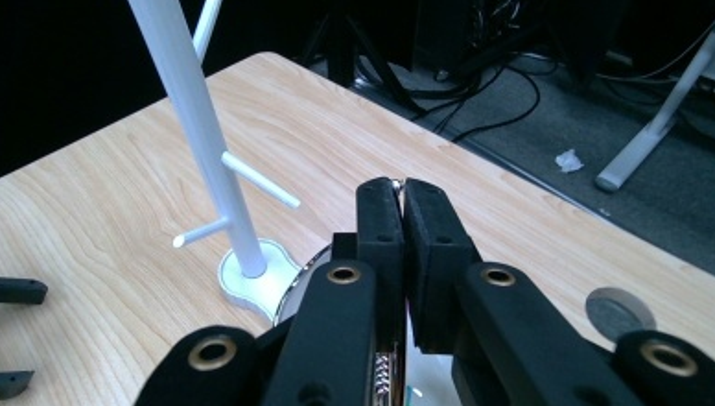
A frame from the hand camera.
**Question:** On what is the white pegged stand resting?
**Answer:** On the wooden table.

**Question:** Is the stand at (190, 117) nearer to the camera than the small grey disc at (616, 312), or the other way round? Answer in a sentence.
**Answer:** Checking the small grey disc at (616, 312) against the stand at (190, 117), the one with less depth is the stand.

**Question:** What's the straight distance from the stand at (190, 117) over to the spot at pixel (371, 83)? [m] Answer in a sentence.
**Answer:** Measured point to point, the stand at (190, 117) and the spot at pixel (371, 83) are 1.508 m apart.

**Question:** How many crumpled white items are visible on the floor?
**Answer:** One.

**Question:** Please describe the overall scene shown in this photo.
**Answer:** A black gripper with its jaws close together extends over a table with a light wood-grain surface. A white stand with several pegs rises from the table, and a round grey piece is visible on the right side of the surface. Beyond the table, dark cables and a small crumpled white item lie on a grey floor.

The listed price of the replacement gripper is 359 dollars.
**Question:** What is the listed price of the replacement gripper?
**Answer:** 359 dollars.

